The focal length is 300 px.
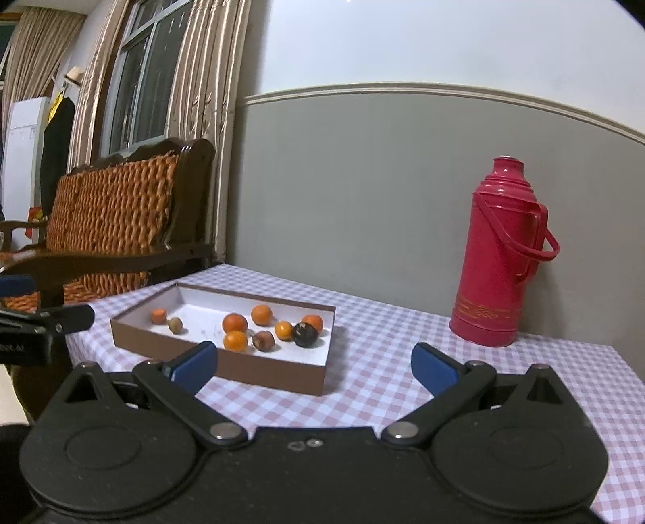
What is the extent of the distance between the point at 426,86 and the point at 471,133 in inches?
6.57

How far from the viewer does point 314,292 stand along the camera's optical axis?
749 mm

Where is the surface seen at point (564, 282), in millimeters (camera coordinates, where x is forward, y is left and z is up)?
(530, -592, -26)

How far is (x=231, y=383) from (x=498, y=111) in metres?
0.779

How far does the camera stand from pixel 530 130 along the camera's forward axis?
1.680 ft

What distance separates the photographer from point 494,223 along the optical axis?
1.492 feet

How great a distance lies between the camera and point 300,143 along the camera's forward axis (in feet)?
2.636

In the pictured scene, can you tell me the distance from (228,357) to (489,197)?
51.1 centimetres

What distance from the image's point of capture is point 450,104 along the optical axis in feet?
1.952

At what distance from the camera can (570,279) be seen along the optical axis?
1.709ft

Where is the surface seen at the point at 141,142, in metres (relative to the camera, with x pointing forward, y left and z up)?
(1.349, 0.963, 0.719)

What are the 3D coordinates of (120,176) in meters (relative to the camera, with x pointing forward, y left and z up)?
(0.988, 0.791, 0.388)

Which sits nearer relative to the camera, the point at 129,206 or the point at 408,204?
the point at 408,204

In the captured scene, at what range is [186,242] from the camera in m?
0.856

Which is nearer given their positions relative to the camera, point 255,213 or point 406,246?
point 406,246

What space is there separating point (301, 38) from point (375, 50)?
0.888 feet

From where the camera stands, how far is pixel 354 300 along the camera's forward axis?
2.365 ft

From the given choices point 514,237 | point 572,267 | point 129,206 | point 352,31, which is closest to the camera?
point 514,237

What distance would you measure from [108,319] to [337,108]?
748mm

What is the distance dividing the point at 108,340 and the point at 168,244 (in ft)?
1.539

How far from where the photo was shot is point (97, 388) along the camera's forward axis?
0.208ft

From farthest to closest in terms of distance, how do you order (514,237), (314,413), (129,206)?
1. (129,206)
2. (514,237)
3. (314,413)

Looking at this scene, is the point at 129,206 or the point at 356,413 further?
the point at 129,206
